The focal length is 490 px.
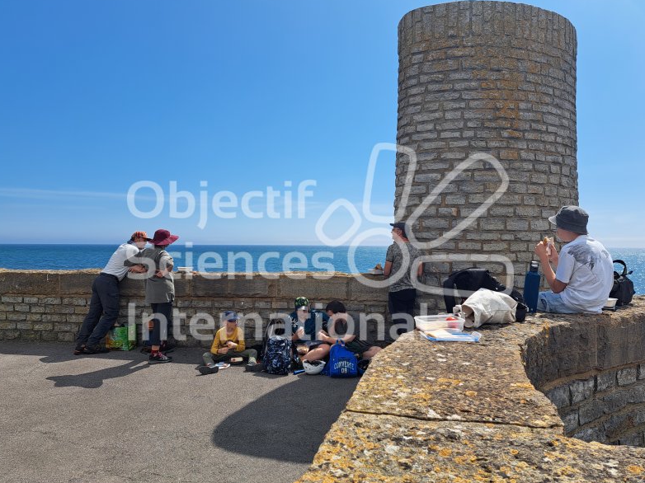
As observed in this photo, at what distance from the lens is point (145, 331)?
803 cm

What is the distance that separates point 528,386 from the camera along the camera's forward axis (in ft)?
8.78

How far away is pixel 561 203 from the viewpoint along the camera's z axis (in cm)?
805

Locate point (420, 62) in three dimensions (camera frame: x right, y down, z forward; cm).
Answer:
(160, -294, 809)

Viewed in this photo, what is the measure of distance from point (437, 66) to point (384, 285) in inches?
143

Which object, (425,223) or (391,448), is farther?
(425,223)

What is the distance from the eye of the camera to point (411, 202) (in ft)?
26.8

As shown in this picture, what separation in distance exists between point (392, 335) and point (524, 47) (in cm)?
498

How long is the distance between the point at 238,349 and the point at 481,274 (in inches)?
137

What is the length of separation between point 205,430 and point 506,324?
9.50 ft

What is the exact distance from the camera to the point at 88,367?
22.2 ft

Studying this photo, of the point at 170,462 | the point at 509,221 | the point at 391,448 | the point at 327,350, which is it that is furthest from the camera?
the point at 509,221

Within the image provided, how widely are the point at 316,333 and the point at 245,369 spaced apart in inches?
46.1

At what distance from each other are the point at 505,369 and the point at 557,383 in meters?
1.84

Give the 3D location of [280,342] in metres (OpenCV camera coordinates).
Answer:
(-0.55, 1.32, 6.42)

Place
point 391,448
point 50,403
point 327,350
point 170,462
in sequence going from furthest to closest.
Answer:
1. point 327,350
2. point 50,403
3. point 170,462
4. point 391,448

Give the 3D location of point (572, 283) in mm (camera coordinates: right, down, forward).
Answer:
(2570, 428, 5072)

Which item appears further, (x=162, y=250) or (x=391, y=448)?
(x=162, y=250)

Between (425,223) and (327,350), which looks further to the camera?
(425,223)

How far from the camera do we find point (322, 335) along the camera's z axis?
266 inches

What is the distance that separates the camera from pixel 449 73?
25.9 feet

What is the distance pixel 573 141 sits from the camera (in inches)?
331

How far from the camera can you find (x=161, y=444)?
4.15 metres
